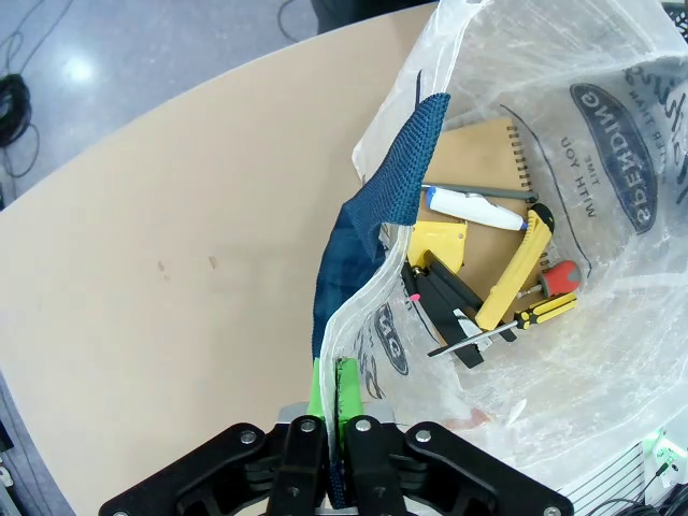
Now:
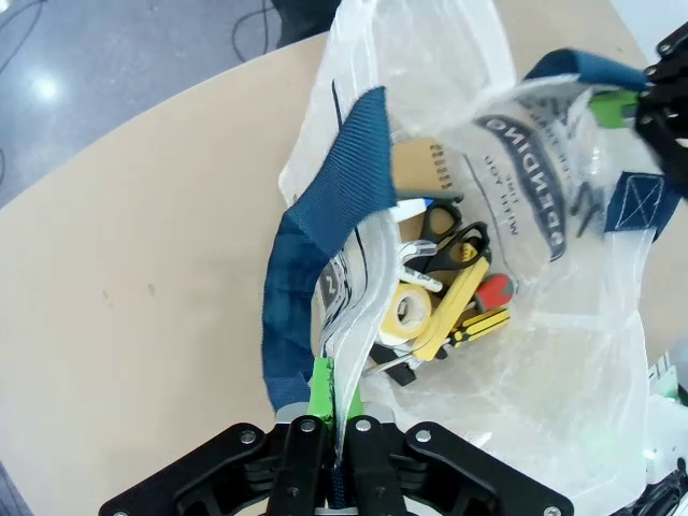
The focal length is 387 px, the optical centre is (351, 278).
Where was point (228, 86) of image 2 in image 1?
[296, 57]
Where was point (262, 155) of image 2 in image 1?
[333, 128]
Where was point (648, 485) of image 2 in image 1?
[677, 484]
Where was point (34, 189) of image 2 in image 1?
[83, 157]
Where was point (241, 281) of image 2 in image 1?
[308, 255]
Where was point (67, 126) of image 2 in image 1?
[105, 104]
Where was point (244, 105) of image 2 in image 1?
[313, 77]
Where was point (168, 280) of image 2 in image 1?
[229, 252]
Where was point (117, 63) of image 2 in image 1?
[157, 44]
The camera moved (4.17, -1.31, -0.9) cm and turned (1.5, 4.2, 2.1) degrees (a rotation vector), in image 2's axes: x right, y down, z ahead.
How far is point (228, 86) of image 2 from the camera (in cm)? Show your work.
Match in image 1: (296, 57)
Lens distortion: too large to triangulate
Depth by eye ≈ 38.6 cm
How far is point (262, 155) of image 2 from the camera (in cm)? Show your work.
Match in image 1: (333, 128)
Lens distortion: too large to triangulate
Depth by eye ≈ 39.1 cm
